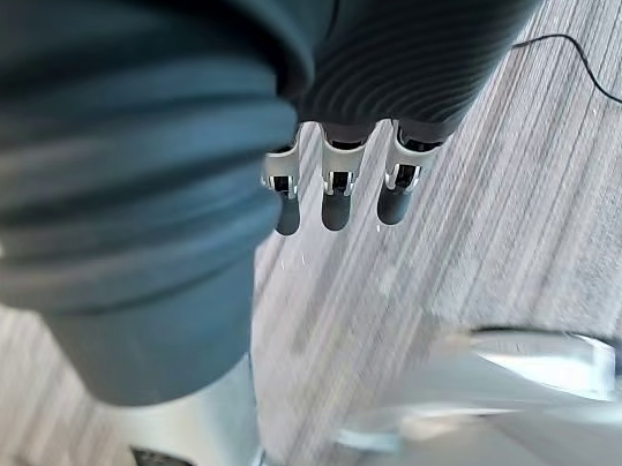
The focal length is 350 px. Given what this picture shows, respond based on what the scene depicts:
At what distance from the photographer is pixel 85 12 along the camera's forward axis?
0.04 m

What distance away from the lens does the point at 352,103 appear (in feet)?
0.29

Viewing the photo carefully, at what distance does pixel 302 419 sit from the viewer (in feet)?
1.96

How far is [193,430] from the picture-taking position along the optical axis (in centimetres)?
6.5

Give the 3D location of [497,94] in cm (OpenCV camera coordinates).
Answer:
(32.4, -24.0, 61.8)

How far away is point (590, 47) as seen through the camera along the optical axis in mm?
584

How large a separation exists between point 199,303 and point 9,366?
0.96 metres

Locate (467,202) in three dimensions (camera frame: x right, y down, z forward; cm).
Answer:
(26.6, -5.1, 59.5)

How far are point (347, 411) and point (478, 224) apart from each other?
38.4cm

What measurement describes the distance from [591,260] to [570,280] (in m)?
0.04

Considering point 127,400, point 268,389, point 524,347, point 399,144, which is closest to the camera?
point 127,400

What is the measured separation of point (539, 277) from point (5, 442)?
3.544 ft

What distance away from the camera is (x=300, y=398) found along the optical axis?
1.984ft

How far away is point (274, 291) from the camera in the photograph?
25.70 inches

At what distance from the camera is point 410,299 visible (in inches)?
23.20

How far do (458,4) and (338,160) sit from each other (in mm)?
92

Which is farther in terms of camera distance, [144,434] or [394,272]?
[394,272]

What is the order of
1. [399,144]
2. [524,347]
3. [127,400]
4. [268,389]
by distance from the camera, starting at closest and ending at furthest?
[127,400] → [399,144] → [524,347] → [268,389]

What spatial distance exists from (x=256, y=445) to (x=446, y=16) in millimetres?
99

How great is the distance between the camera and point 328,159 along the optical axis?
0.15m

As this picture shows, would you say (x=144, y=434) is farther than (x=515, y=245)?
No

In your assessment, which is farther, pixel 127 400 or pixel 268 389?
pixel 268 389

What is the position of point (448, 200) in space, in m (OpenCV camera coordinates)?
(0.237, -0.056, 0.606)
